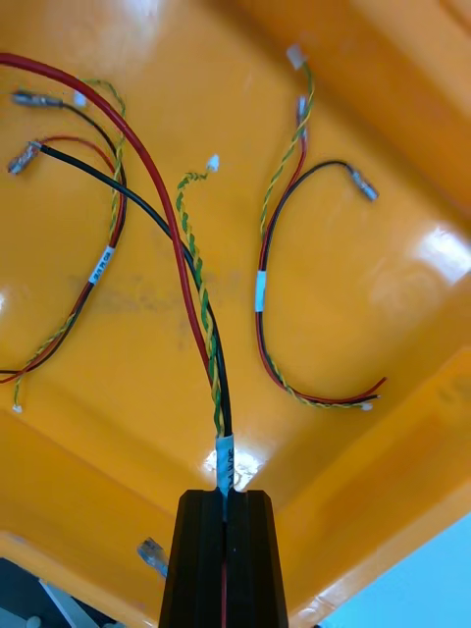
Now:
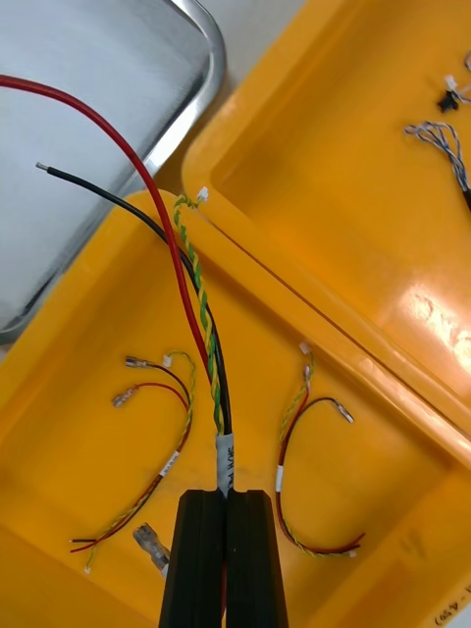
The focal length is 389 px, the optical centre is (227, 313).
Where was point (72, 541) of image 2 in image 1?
out of view
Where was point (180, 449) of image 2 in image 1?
[113, 243]
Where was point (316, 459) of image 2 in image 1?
[316, 264]
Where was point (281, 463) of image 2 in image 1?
[262, 268]
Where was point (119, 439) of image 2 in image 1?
[28, 228]
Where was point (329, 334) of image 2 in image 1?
out of view
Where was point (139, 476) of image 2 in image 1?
[63, 284]
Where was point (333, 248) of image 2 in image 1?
out of view
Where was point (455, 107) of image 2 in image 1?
out of view
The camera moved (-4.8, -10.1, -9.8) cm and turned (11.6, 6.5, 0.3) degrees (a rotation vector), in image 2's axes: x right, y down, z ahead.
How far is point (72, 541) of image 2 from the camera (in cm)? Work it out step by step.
Match in image 1: out of view, so can't triangulate
Depth: about 30.9 cm
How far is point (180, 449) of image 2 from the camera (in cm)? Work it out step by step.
Match in image 1: (113, 243)
Lens distortion: small
Without the rotation = (113, 243) rotated by (-11.6, -6.5, -0.3) degrees = (65, 322)
Shift in y = 322 - 449 = -127 px
Pixels from centre = 322 - 313 = 9 px
Depth = (focal length * move down - pixels from centre * move ahead) / shift = (389 * (-10.1) - 9 * (-9.8)) / (-127) = (-3928.9 - (-88.2)) / (-127) = -3840.7 / (-127) = 30.2 cm
